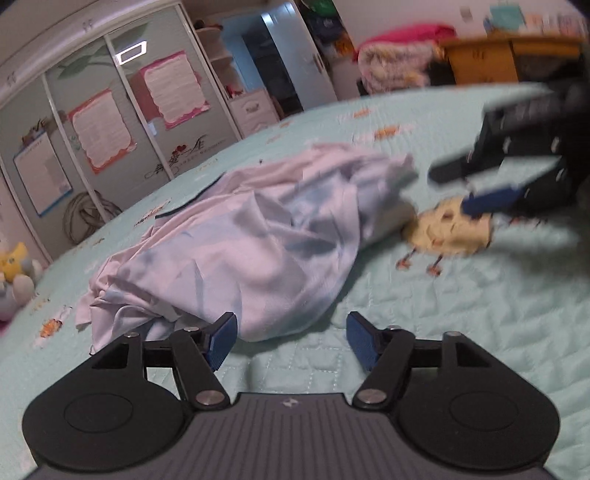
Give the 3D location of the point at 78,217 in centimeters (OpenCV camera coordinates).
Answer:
(-176.0, -28.3, 177.4)

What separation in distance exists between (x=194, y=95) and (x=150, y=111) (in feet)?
1.307

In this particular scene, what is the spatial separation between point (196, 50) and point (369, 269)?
2529 millimetres

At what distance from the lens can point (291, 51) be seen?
2546mm

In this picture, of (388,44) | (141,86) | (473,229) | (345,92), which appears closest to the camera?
(473,229)

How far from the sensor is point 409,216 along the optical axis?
8.01 inches

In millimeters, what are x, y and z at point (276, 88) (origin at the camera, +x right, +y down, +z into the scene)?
(-275, -3203, 4744)

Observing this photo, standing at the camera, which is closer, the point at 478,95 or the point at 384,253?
the point at 384,253

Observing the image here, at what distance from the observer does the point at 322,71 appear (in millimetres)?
2266

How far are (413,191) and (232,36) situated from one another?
202.35 inches

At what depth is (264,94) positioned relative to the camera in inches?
87.07

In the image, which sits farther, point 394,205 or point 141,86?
point 141,86

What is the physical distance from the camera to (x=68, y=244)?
177.5 centimetres

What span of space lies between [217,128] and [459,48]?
1936mm

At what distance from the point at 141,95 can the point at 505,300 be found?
2470mm

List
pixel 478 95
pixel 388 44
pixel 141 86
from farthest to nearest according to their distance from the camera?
1. pixel 141 86
2. pixel 388 44
3. pixel 478 95

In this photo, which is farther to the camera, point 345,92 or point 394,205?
point 345,92

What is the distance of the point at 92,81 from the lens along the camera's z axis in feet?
4.881

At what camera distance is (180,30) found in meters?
1.657

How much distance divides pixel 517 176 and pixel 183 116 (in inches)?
92.22

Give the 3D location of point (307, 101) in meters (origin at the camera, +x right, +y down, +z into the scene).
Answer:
(0.210, -1.841, 3.028)

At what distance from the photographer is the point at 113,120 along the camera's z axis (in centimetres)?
170.8

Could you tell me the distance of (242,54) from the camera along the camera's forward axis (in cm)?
394.2
